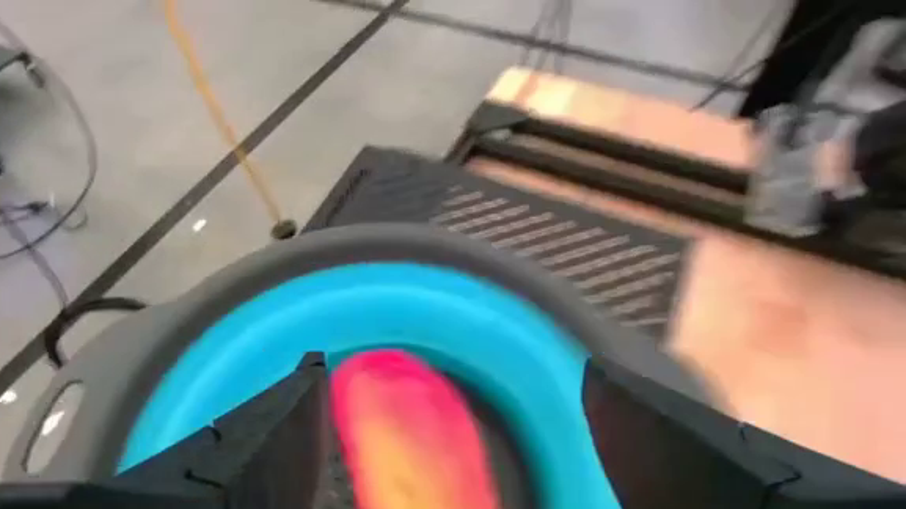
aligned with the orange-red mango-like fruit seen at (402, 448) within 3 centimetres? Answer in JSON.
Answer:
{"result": false}
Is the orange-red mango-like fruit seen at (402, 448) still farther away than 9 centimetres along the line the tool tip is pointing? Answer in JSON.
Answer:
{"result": false}
